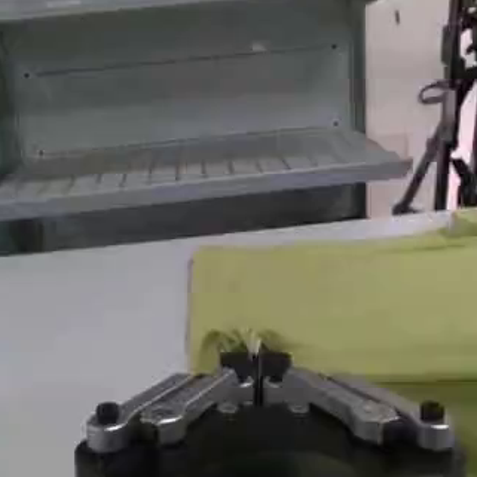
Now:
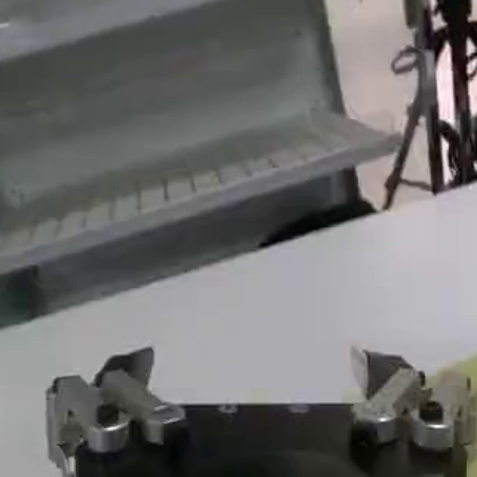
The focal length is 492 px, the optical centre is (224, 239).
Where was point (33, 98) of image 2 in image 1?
[70, 62]
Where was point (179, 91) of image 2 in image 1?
[210, 81]
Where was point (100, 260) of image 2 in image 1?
[104, 229]
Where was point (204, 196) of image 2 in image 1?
[214, 183]
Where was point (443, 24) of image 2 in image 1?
[475, 63]
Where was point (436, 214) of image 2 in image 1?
[421, 230]
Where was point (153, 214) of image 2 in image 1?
[163, 190]
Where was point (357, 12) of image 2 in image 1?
[393, 37]
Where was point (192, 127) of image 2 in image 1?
[217, 118]
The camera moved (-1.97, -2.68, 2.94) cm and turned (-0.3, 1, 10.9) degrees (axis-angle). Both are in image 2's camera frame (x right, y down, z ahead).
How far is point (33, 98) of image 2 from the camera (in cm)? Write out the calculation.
In image 1: (70, 62)
Lens distortion: small
Corrected for the turn = (70, 62) rotated by (0.3, -1, -10.9) degrees = (29, 91)
Parallax in y = 91 - 98 = -7 px, too small to triangulate
Depth ≈ 117.4 cm
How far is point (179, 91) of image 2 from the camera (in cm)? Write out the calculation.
In image 1: (210, 81)
Lens distortion: small
Corrected for the turn = (210, 81) rotated by (0.3, -1, -10.9) degrees = (171, 84)
Parallax in x = 171 - 179 = -8 px, too small to triangulate
Depth ≈ 122.5 cm
